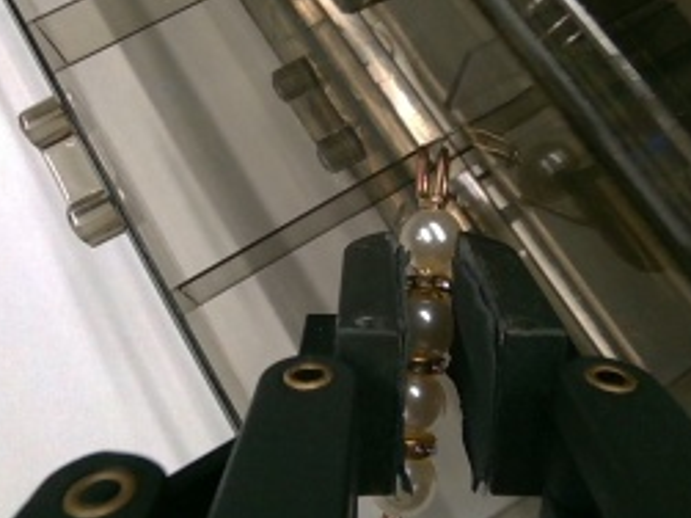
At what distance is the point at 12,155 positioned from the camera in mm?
181

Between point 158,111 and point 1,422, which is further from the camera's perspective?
point 158,111

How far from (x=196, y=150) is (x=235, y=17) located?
49 mm

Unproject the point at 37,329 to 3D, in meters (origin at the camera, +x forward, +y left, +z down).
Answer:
(0.168, 0.085, 0.019)

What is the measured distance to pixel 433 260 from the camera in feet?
0.303

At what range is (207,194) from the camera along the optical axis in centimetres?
17.9

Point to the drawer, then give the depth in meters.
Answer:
(194,155), 0.183 meters

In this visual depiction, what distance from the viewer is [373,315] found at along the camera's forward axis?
0.077 m

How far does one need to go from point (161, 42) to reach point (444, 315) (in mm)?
149

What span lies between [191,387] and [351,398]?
10.8cm

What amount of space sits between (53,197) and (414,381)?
13.6 cm

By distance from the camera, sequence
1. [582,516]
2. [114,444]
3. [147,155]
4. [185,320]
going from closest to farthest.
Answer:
1. [582,516]
2. [185,320]
3. [114,444]
4. [147,155]

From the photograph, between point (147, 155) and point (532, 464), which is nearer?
point (532, 464)

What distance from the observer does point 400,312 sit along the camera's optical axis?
0.258 ft

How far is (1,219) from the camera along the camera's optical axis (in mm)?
176

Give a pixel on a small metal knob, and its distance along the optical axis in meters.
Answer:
[72, 166], 0.128 meters

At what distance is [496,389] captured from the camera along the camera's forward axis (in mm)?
73

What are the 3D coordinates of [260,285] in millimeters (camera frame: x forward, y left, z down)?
(172, 24, 7)

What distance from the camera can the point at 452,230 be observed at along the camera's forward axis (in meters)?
0.094
